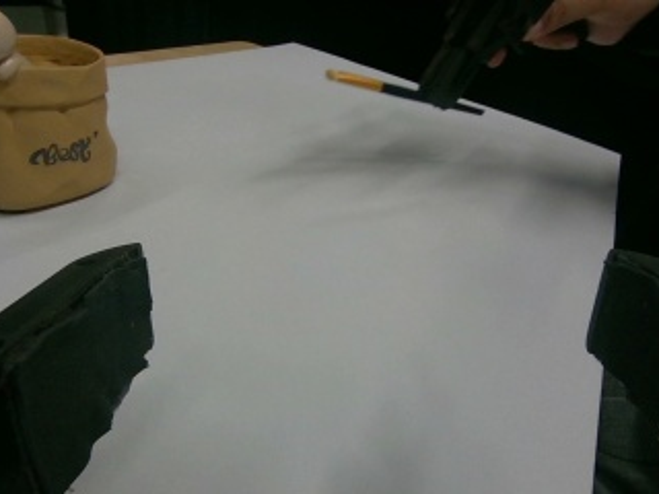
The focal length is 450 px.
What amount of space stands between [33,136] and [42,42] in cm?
7.5

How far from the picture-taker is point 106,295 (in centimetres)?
7.3

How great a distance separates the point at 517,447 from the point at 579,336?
9.6 cm

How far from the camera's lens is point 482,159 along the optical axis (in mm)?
449

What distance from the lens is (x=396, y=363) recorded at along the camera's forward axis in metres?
0.209

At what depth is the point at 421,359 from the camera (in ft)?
0.701

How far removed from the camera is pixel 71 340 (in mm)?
64

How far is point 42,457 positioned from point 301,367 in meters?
0.143

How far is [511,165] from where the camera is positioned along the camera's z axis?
1.473 ft

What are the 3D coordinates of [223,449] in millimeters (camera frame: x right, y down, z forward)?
(-38, 73, 160)

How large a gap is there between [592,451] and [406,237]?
6.21 inches

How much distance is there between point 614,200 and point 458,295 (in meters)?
0.270

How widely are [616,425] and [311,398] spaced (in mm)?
141

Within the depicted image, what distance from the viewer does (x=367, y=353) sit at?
0.210m

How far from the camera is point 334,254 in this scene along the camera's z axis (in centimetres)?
27.0

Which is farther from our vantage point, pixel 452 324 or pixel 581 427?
pixel 452 324

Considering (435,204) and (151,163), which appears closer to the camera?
(151,163)

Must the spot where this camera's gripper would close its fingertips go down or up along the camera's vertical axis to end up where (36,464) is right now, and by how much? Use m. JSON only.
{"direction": "down", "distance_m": 0.021}

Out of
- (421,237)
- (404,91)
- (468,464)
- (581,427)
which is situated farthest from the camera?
(404,91)

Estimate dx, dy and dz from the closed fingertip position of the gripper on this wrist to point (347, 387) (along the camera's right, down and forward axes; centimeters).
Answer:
(-0.2, 5.3, 7.9)

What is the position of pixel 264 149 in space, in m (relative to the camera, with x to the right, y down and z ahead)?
(-0.054, -0.081, 0.372)

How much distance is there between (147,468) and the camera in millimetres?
150

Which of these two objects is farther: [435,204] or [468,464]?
[435,204]

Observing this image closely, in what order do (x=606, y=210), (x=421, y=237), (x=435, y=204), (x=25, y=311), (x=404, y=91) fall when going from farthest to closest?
(x=606, y=210)
(x=435, y=204)
(x=404, y=91)
(x=421, y=237)
(x=25, y=311)

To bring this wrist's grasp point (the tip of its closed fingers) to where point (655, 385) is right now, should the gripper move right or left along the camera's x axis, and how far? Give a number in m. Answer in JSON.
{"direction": "right", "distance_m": 0.045}

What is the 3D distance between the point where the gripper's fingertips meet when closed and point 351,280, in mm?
139

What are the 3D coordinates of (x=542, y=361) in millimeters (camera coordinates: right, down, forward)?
(109, 58, 228)
